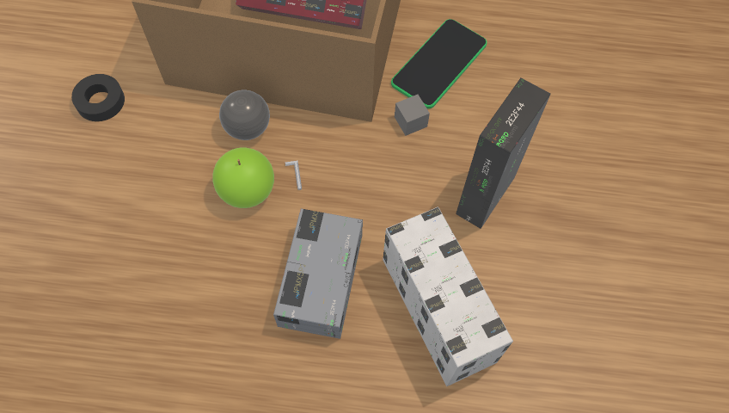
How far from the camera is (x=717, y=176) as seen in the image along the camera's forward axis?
96.1cm

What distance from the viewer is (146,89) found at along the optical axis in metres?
1.010

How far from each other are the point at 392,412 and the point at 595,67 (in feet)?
1.891

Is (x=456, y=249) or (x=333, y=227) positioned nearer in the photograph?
(x=456, y=249)

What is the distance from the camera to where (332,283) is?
83.4 cm

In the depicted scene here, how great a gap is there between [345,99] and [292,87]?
0.072 metres

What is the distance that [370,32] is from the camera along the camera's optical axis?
1056 millimetres

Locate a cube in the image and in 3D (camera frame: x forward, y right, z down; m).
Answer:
[412,114], at (0.957, 0.064, -0.123)

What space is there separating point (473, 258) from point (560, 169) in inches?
7.18

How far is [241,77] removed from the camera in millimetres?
958

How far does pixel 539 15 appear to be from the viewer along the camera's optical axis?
3.535 feet

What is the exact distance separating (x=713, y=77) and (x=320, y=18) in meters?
0.576

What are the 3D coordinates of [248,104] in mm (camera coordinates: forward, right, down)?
(923, -151, -132)

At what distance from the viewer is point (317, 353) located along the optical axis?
84.9 centimetres

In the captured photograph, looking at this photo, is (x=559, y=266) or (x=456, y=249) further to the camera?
(x=559, y=266)

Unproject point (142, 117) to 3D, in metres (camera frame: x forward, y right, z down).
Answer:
(0.989, -0.309, -0.124)

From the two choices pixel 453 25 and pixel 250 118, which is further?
pixel 453 25

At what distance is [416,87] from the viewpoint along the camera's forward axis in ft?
3.306
